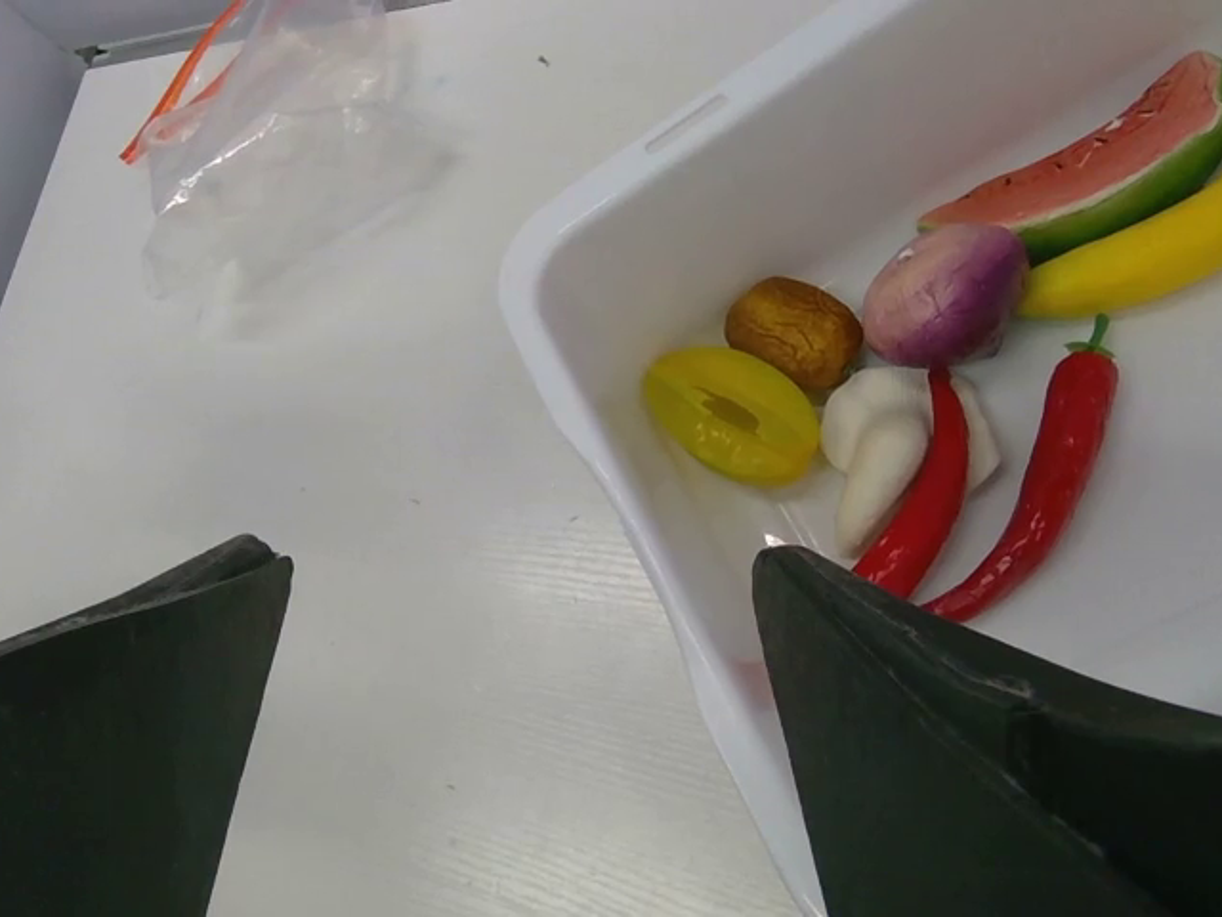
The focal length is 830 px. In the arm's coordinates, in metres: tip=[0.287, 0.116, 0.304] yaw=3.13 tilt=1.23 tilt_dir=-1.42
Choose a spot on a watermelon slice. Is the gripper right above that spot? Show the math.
Watermelon slice: pixel (1140, 163)
Going straight down, the gripper lands at: (703, 640)
Offset right in the picture ≈ 0.190 m
Offset up in the picture ≈ 0.213 m
Picture right, in the arm's axes = (cos(yaw), sin(yaw)) = (cos(3.13), sin(3.13)) = (-1.000, 0.012)
Picture up, in the arm's axes = (-sin(yaw), cos(yaw)) = (-0.012, -1.000)
Move = offset right * picture right + offset up * picture up = 0.190 * (-1.000, 0.012) + 0.213 * (-0.012, -1.000) = (-0.193, -0.211) m
Goal = tip + move = (0.287, 0.116) + (-0.193, -0.211) = (0.094, -0.095) m
Length of the move = sqrt((-0.193)^2 + (-0.211)^2) = 0.286 m
Lined up (within 0.02 m)? 0.286 >= 0.02, so no
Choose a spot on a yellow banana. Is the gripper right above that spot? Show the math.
Yellow banana: pixel (1213, 230)
Going straight down, the gripper lands at: (703, 640)
Offset right in the picture ≈ 0.211 m
Offset up in the picture ≈ 0.178 m
Picture right, in the arm's axes = (cos(yaw), sin(yaw)) = (cos(3.13), sin(3.13)) = (-1.000, 0.012)
Picture up, in the arm's axes = (-sin(yaw), cos(yaw)) = (-0.012, -1.000)
Move = offset right * picture right + offset up * picture up = 0.211 * (-1.000, 0.012) + 0.178 * (-0.012, -1.000) = (-0.213, -0.175) m
Goal = tip + move = (0.287, 0.116) + (-0.213, -0.175) = (0.074, -0.059) m
Length of the move = sqrt((-0.213)^2 + (-0.175)^2) = 0.276 m
Lined up (within 0.02 m)? 0.276 >= 0.02, so no
